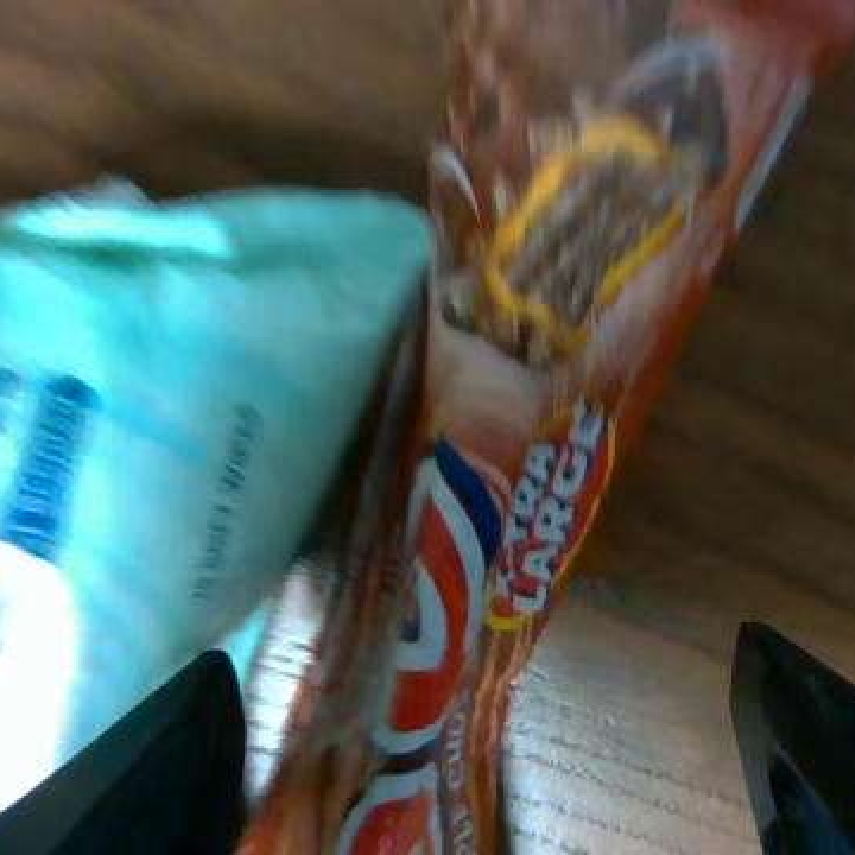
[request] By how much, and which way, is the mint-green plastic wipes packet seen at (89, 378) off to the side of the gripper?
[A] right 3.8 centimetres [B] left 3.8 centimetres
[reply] [B]
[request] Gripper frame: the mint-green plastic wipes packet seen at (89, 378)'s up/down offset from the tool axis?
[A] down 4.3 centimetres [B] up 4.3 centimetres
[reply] [B]
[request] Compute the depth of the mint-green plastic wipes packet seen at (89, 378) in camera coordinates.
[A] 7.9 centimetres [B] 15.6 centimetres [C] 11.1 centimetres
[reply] [A]
